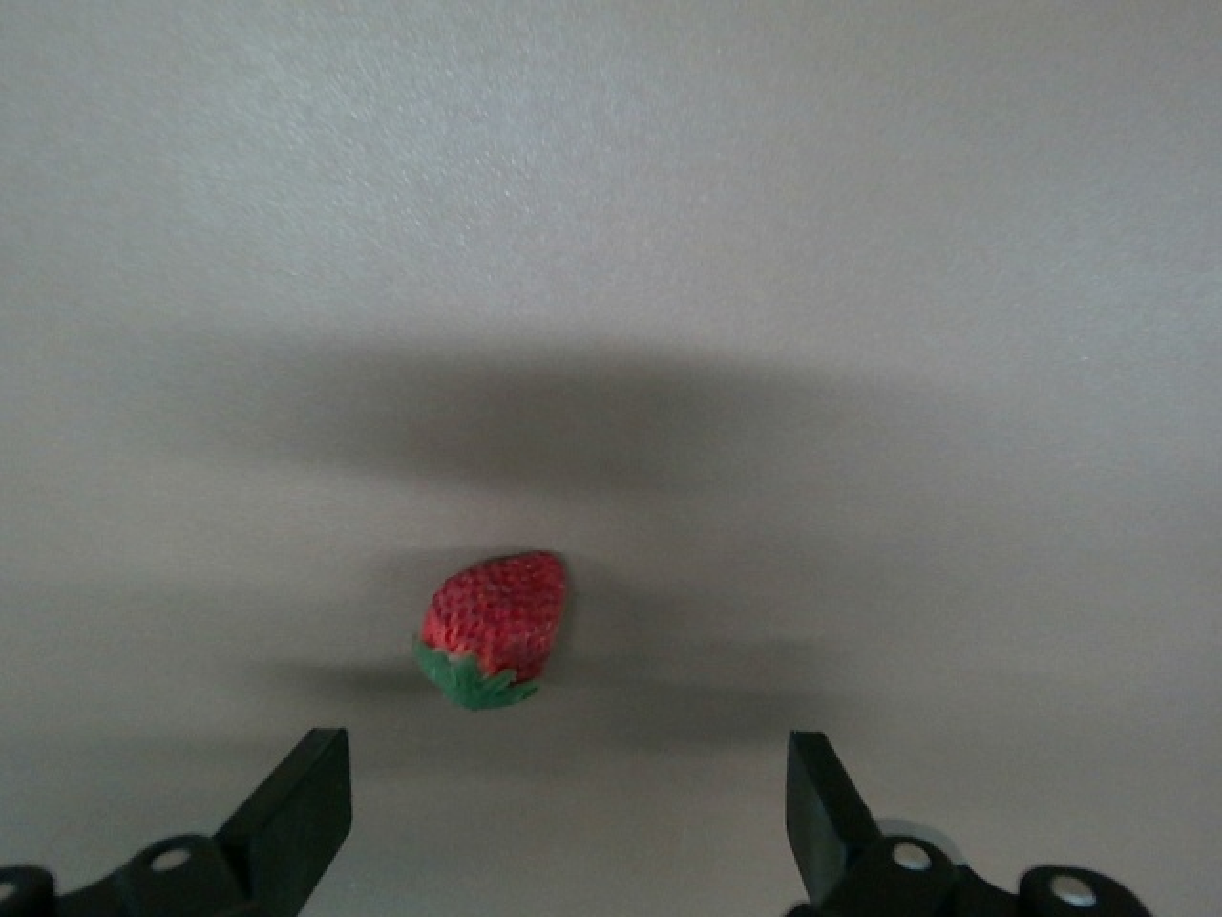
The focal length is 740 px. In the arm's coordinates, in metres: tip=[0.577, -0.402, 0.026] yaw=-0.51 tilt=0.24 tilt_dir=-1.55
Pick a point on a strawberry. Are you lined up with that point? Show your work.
Strawberry: pixel (485, 639)
Going straight down, the gripper lands at: (562, 671)
Gap right in the picture ≈ -0.018 m
Gap up in the picture ≈ 0.023 m
Picture right, in the arm's axes = (cos(yaw), sin(yaw)) = (cos(-0.51), sin(-0.51)) = (0.873, -0.488)
Picture up, in the arm's axes = (-sin(yaw), cos(yaw)) = (0.488, 0.873)
Move = gap right · picture right + gap up · picture up = -0.018 · (0.873, -0.488) + 0.023 · (0.488, 0.873) = (-0.004, 0.029) m
Goal = tip + move = (0.577, -0.402) + (-0.004, 0.029) = (0.573, -0.373) m
Distance to move = √((-0.004)² + 0.029²) = 0.029 m
Lined up (within 0.02 m)? 0.029 ≥ 0.02, so no
